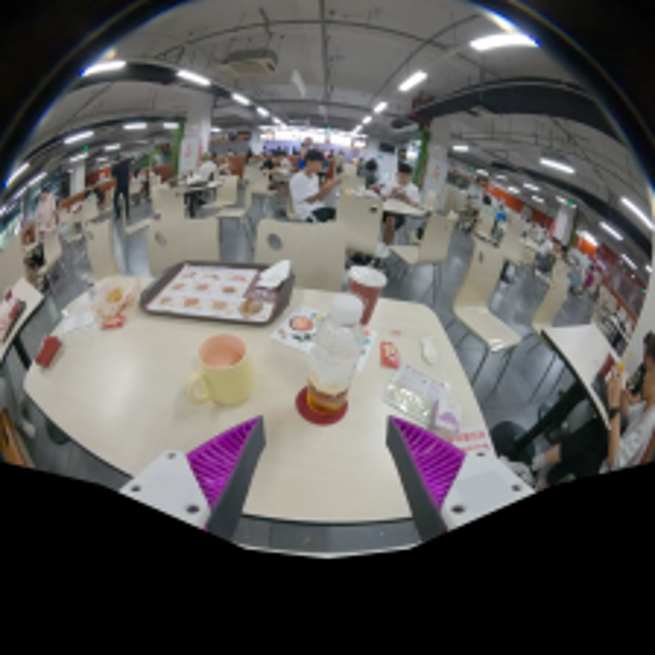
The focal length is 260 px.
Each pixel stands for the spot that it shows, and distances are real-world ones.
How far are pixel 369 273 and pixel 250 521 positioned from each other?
1.046 meters

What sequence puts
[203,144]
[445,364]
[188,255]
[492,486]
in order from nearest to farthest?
[492,486] → [445,364] → [188,255] → [203,144]

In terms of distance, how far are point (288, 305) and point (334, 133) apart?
24.630 ft

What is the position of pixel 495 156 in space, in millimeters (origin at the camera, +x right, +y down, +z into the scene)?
(4747, -4821, 4707)

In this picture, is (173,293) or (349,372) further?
(173,293)

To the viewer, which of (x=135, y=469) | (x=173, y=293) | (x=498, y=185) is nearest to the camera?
(x=135, y=469)

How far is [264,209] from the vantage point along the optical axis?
4084mm

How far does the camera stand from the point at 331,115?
17.882 ft

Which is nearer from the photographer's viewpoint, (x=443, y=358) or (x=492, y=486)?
(x=492, y=486)

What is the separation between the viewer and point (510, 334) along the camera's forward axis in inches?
51.58

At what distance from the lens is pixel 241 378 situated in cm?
38.3

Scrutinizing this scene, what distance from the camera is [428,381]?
1.654ft

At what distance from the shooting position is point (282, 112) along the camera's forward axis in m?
5.239

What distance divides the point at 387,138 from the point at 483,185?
10.357 feet

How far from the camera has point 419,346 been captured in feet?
1.975

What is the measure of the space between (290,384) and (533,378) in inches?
91.02

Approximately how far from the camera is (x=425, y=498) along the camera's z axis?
75mm

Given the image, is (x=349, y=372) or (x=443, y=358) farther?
(x=443, y=358)

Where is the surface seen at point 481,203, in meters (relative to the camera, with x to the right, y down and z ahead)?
(3.841, -3.100, 4.999)

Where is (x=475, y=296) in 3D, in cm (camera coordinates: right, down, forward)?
(94.7, -19.3, 144.5)

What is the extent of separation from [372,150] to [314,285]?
23.823ft

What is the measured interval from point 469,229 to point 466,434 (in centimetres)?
635.5

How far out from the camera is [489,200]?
16.003 ft
